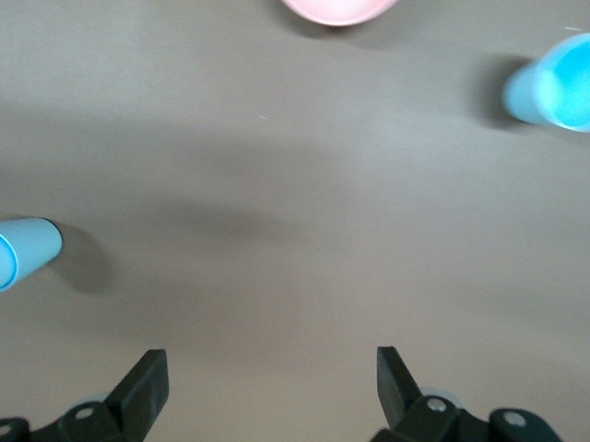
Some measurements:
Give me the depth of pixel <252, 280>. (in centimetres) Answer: 45.8 centimeters.
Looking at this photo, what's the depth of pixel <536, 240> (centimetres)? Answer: 41.6 centimeters.
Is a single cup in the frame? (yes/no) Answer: Yes.
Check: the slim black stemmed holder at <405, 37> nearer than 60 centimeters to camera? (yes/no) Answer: I don't see a slim black stemmed holder.
